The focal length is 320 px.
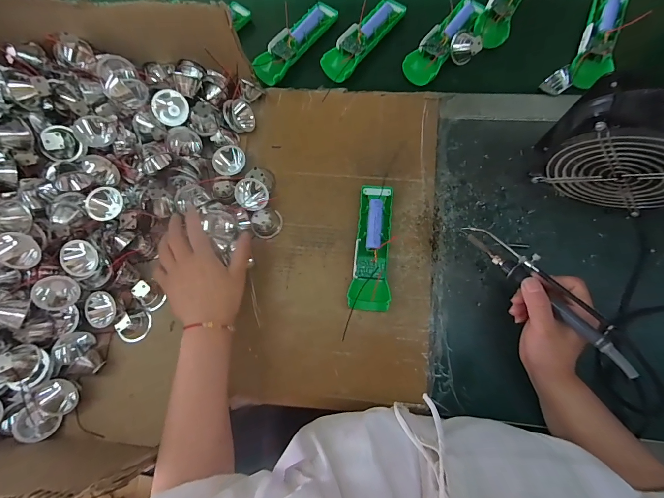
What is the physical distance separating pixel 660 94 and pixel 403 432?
0.362 m

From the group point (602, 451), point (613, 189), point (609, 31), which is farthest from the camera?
point (609, 31)

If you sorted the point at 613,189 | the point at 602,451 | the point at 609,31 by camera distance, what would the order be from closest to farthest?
the point at 602,451, the point at 613,189, the point at 609,31

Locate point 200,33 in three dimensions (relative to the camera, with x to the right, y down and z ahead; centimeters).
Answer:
(-16.2, -26.6, 40.0)

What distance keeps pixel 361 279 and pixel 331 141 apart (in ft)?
0.669

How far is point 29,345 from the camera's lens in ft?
1.210

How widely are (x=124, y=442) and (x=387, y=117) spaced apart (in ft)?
1.724

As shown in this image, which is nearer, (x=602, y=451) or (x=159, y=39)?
(x=602, y=451)

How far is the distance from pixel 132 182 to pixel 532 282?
1.622 feet

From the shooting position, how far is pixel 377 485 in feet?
0.780

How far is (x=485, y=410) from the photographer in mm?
361

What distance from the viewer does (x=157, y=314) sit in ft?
1.377

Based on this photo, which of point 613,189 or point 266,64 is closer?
point 613,189

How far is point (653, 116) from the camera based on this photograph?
28.0cm

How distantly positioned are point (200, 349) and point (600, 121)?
1.412 ft

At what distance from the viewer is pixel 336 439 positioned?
295mm

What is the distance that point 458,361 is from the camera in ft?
1.252

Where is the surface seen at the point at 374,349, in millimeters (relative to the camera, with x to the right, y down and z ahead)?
(51, 120, 387)

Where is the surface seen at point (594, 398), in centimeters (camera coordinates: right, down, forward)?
(25.4, 14.4, 31.3)

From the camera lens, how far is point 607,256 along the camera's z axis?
379 mm

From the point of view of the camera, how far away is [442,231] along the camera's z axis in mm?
424

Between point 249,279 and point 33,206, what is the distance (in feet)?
0.867

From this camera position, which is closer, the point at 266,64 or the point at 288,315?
the point at 288,315
